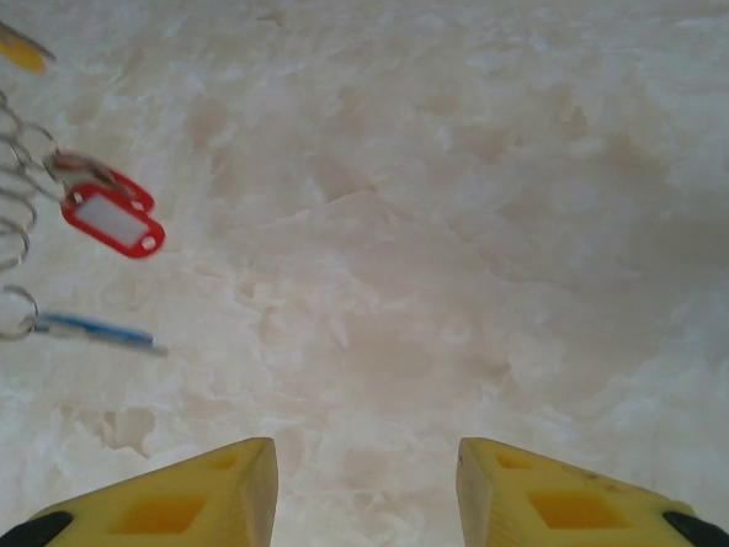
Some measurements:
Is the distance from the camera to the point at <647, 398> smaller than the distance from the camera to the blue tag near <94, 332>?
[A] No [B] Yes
B
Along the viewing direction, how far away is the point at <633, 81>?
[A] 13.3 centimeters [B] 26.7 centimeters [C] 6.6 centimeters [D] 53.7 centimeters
B
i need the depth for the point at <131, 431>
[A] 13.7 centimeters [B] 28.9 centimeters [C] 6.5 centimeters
B
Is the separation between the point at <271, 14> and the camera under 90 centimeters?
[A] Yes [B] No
A
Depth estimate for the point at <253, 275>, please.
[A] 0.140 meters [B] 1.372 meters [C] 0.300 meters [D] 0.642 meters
C
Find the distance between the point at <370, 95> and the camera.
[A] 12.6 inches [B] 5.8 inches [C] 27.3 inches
A
